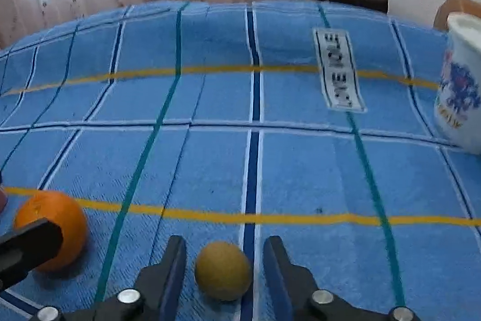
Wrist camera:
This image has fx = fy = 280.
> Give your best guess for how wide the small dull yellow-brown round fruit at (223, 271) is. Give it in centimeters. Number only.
2.5
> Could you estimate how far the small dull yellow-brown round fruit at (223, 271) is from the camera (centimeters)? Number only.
11.2
